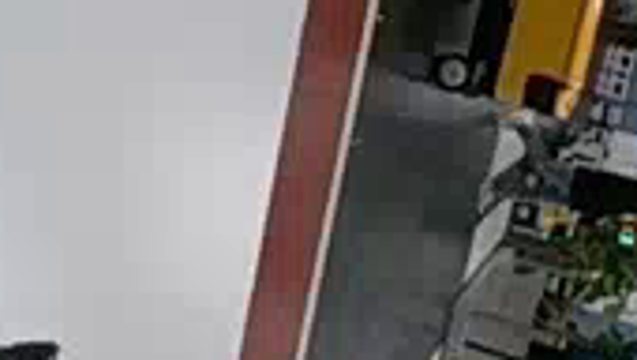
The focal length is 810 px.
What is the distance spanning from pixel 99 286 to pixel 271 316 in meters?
2.604

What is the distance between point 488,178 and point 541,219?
8.553 ft

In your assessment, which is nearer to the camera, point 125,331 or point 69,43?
point 69,43

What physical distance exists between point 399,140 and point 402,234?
28.66 inches

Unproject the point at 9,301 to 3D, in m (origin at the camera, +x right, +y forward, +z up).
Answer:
(-0.149, 0.409, -0.059)

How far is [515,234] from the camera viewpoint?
28.834 ft

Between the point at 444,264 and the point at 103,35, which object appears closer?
the point at 103,35

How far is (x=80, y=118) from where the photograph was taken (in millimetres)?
416

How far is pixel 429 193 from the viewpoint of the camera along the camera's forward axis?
482.0 centimetres

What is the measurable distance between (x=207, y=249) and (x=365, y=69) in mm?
2726

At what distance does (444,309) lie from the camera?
20.376 feet

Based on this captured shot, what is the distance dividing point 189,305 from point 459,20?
4076mm

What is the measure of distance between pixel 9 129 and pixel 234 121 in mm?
210

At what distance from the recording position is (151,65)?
1.506 ft

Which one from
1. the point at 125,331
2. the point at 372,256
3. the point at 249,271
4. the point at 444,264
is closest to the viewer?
the point at 125,331

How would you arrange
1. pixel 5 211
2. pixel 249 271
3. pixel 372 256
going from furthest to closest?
pixel 372 256 → pixel 249 271 → pixel 5 211

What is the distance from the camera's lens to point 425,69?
160.52 inches

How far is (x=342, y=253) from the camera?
3613mm

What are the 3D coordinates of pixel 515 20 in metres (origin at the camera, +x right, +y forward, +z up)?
(0.998, 4.011, 0.806)

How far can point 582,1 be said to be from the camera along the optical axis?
12.715 ft

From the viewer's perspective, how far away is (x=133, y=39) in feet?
1.437

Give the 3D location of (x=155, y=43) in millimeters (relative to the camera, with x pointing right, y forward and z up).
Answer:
(-89, 455, 76)
